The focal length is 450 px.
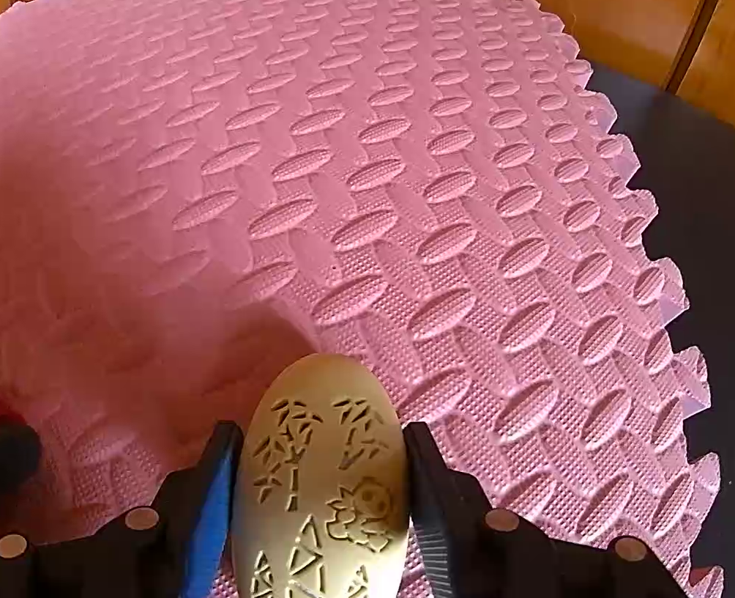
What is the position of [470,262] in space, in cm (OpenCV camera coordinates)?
(3.9, -1.4, 16.5)

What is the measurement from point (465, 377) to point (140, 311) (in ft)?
0.37

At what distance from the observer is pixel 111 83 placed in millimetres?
214

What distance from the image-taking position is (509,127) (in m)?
0.22

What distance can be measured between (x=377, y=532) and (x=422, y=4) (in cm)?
34.6

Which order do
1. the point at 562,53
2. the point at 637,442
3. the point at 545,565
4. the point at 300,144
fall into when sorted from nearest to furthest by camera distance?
the point at 545,565, the point at 637,442, the point at 300,144, the point at 562,53

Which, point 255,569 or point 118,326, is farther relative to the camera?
point 118,326

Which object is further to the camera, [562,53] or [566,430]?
[562,53]

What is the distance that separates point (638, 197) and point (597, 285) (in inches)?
3.03

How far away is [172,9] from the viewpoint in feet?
0.88

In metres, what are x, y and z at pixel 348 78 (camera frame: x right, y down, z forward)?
(-0.008, -0.120, 0.224)

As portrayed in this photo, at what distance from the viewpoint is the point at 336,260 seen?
0.526ft

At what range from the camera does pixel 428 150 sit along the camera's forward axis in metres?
0.20

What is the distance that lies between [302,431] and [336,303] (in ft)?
0.19

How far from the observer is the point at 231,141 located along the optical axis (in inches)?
7.48

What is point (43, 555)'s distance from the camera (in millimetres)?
58

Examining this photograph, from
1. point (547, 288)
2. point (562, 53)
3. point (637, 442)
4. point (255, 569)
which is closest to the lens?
point (255, 569)

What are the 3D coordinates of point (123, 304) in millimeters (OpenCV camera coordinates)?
(-86, 1, 143)

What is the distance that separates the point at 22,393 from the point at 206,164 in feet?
0.40

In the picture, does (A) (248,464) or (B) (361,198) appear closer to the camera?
(A) (248,464)

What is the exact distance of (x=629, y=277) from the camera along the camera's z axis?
0.17m

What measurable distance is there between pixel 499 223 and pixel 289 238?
3.34 inches

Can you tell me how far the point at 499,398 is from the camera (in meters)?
0.14
